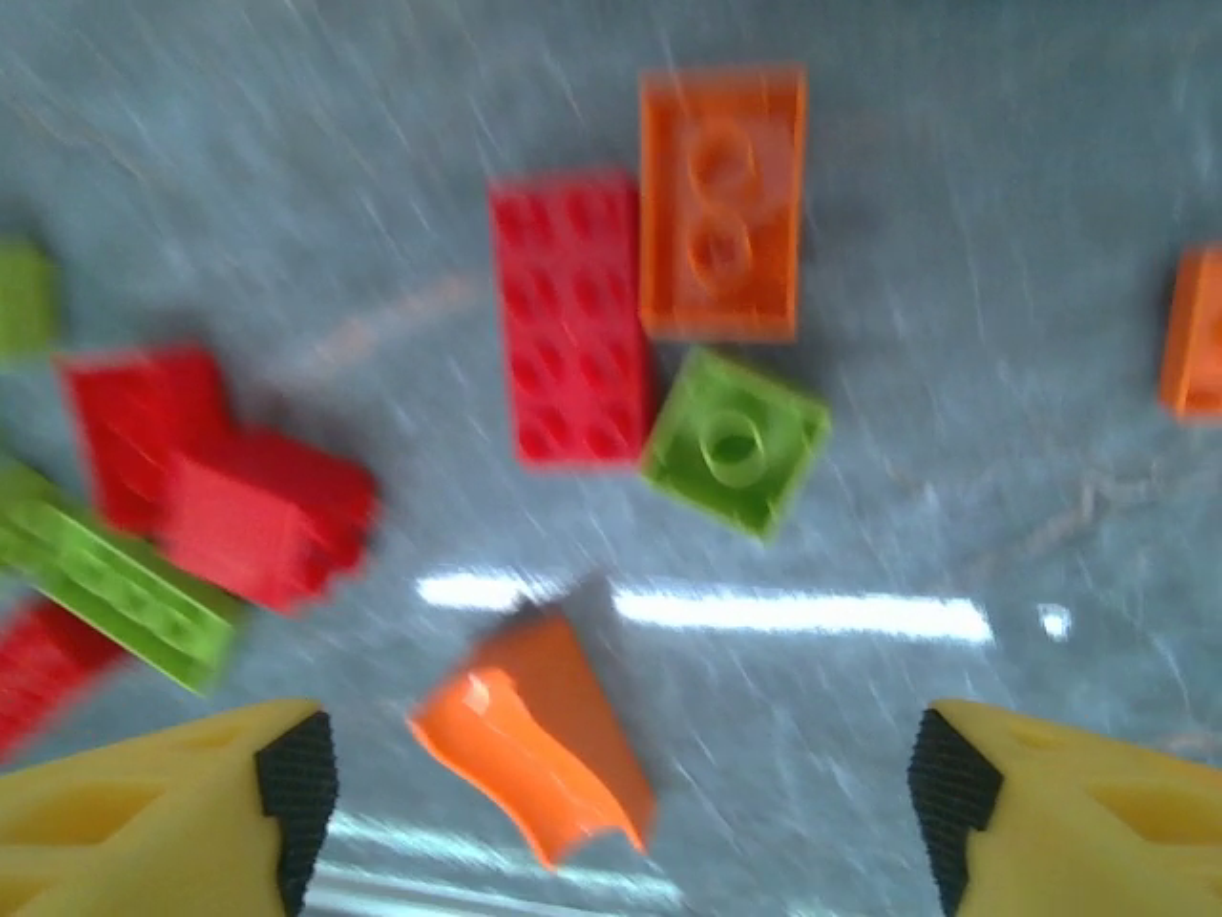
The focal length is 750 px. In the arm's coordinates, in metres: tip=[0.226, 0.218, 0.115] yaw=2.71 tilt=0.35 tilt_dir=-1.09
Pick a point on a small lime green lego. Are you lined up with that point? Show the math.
Small lime green lego: at (736, 438)
Where the gripper would land: (717, 531)
Offset right in the image ≈ 0.003 m
Offset up in the image ≈ 0.020 m
Image right, in the arm's axes = (cos(yaw), sin(yaw)) = (cos(2.71), sin(2.71)) = (-0.908, 0.418)
Image up, in the arm's axes = (-sin(yaw), cos(yaw)) = (-0.418, -0.908)
Move = offset right × image right + offset up × image up = 0.003 × (-0.908, 0.418) + 0.020 × (-0.418, -0.908) = (-0.011, -0.017) m
New position = tip + move = (0.226, 0.218) + (-0.011, -0.017) = (0.215, 0.201) m
Length of the move = √((-0.011)² + (-0.017)²) = 0.02025 m
Lined up (within 0.02 m)? 0.02025 ≥ 0.02, so no
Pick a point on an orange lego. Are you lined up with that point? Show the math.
Orange lego: at (722, 132)
Where the gripper would land: (717, 531)
Offset right in the image ≈ -0.002 m
Offset up in the image ≈ 0.083 m
Image right, in the arm's axes = (cos(yaw), sin(yaw)) = (cos(2.71), sin(2.71)) = (-0.908, 0.418)
Image up, in the arm's axes = (-sin(yaw), cos(yaw)) = (-0.418, -0.908)
Move = offset right × image right + offset up × image up = -0.002 × (-0.908, 0.418) + 0.083 × (-0.418, -0.908) = (-0.033, -0.076) m
New position = tip + move = (0.226, 0.218) + (-0.033, -0.076) = (0.193, 0.142) m
Length of the move = √((-0.033)² + (-0.076)²) = 0.083 m
Lined up (within 0.02 m)? 0.083 ≥ 0.02, so no
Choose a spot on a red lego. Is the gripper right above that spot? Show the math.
Red lego: at (562, 228)
Where the gripper would land: (717, 531)
Offset right in the image ≈ -0.035 m
Offset up in the image ≈ 0.065 m
Image right, in the arm's axes = (cos(yaw), sin(yaw)) = (cos(2.71), sin(2.71)) = (-0.908, 0.418)
Image up, in the arm's axes = (-sin(yaw), cos(yaw)) = (-0.418, -0.908)
Move = offset right × image right + offset up × image up = -0.035 × (-0.908, 0.418) + 0.065 × (-0.418, -0.908) = (0.005, -0.074) m
New position = tip + move = (0.226, 0.218) + (0.005, -0.074) = (0.231, 0.144) m
Length of the move = √(0.005² + (-0.074)²) = 0.074 m
Lined up (within 0.02 m)? 0.074 ≥ 0.02, so no
